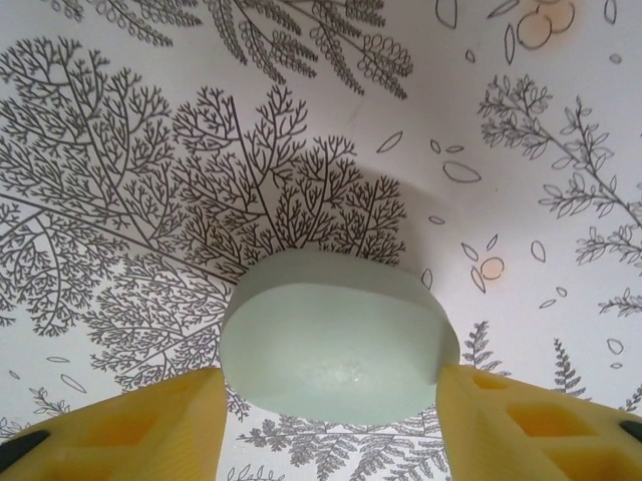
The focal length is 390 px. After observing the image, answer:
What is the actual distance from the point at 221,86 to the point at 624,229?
11.9 centimetres

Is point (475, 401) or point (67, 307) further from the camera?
point (67, 307)

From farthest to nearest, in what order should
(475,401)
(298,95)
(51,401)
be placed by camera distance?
(51,401) → (298,95) → (475,401)

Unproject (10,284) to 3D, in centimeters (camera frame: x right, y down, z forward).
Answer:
(-8.5, 1.2, 10.4)

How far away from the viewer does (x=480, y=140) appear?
0.327 ft

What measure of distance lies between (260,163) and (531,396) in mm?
77

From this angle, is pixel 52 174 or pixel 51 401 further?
pixel 51 401

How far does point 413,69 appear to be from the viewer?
91 millimetres

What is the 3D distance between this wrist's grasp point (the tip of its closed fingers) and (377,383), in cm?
1.1

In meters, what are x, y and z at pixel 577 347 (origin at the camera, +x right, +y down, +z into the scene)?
(0.085, 0.036, 0.131)

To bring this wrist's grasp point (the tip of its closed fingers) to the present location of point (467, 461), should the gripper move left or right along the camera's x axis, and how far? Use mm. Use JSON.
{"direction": "right", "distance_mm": 26}

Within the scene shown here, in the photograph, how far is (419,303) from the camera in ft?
0.30

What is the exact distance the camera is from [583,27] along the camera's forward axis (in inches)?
3.57

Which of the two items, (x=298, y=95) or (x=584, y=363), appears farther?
(x=584, y=363)

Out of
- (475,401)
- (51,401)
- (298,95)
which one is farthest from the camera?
(51,401)

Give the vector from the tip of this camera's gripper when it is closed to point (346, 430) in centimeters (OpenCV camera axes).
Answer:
(0.6, 3.2, 4.3)

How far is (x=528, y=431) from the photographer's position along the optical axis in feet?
0.24

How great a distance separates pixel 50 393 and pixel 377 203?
0.379 ft

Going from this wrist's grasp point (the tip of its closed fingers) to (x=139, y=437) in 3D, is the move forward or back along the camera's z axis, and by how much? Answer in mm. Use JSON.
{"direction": "back", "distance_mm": 20}

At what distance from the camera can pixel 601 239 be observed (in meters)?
0.12

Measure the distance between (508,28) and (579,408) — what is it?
82 mm

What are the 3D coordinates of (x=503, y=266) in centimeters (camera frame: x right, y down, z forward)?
(5.3, 0.7, 11.5)

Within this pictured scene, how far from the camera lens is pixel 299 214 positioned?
0.10 m

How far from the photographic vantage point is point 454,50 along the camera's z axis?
0.297 feet

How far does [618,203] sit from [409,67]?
0.07m

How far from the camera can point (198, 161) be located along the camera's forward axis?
0.10m
